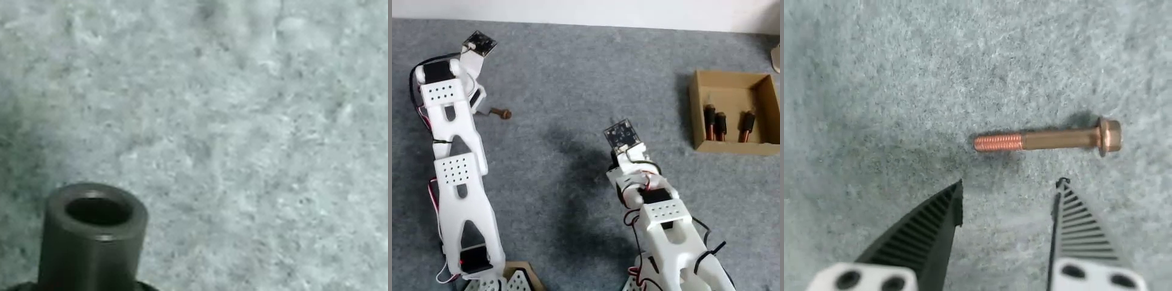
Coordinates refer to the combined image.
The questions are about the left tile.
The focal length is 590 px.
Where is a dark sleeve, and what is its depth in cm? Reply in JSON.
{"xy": [88, 265], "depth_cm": 10.7}
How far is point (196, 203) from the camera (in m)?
0.163
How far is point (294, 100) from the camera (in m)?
0.177
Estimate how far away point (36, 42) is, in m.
0.166
